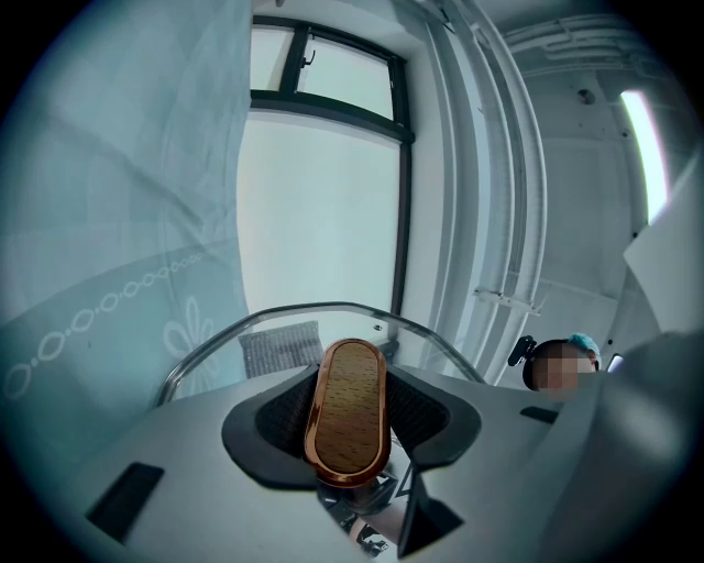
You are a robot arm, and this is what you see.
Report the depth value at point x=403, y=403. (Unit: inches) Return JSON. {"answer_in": 2.9}
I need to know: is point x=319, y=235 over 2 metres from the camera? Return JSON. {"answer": false}
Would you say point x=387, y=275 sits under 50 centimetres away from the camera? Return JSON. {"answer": false}
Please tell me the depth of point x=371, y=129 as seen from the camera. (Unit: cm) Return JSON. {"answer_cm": 86.9}
